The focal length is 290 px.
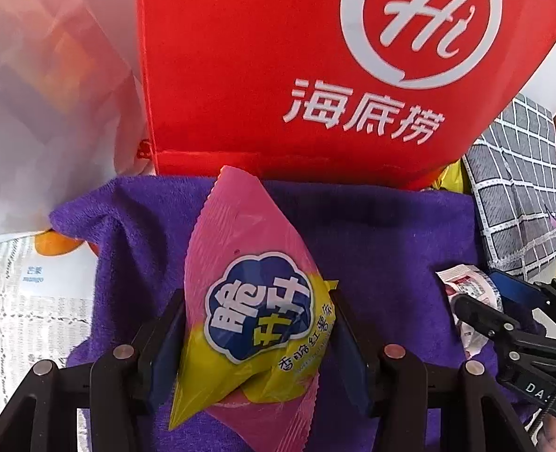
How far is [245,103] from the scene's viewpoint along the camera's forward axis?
0.392 feet

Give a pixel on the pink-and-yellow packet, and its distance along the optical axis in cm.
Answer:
[259, 318], 7.9 cm

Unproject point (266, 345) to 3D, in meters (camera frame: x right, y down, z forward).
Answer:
(-0.003, 0.036, 0.081)

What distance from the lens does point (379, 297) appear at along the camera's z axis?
0.182m

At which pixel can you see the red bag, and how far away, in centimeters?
(310, 37), 9.2 centimeters

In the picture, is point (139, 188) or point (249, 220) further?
point (139, 188)

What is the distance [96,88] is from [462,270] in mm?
272

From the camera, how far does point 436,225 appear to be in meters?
0.211

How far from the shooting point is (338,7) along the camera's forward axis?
80 mm

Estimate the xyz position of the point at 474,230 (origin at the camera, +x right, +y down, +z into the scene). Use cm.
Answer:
(17.4, 0.5, 21.2)

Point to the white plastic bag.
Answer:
(5, 60)

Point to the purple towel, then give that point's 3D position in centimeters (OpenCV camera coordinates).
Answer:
[380,234], at (7.5, 0.6, 20.2)

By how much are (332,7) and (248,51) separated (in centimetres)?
3.6

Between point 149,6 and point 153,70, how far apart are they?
0.029 meters

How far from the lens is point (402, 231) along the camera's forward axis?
0.676ft

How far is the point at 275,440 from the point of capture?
3.68 inches

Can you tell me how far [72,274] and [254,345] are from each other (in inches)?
5.06

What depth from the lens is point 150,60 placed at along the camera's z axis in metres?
0.089

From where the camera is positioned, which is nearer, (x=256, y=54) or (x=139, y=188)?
(x=256, y=54)

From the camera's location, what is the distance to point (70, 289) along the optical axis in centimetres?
13.4

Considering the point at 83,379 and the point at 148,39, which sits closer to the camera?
the point at 83,379
